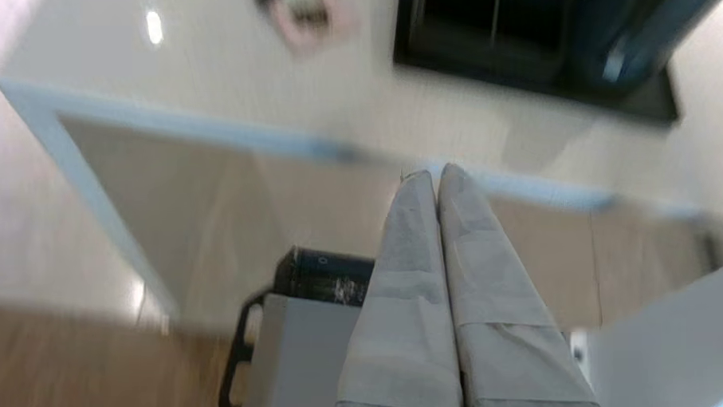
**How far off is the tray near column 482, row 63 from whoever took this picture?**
51.8 cm

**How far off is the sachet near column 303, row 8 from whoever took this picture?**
58.2 cm

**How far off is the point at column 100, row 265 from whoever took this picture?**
120.3 cm

